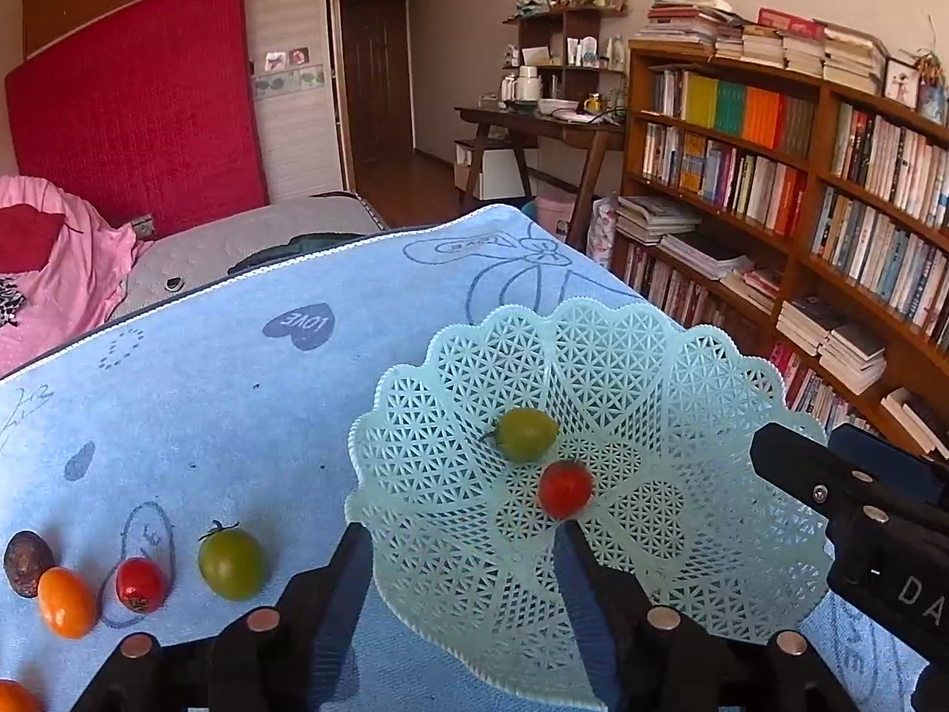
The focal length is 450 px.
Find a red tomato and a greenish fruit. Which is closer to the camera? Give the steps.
Red tomato: at (567, 487), depth ≈ 20.1 cm
Greenish fruit: at (522, 433), depth ≈ 23.1 cm
Comparison: 20.1 < 23.1
Closer: red tomato
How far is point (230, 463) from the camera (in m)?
0.250
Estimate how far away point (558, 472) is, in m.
0.204
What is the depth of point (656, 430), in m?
0.240
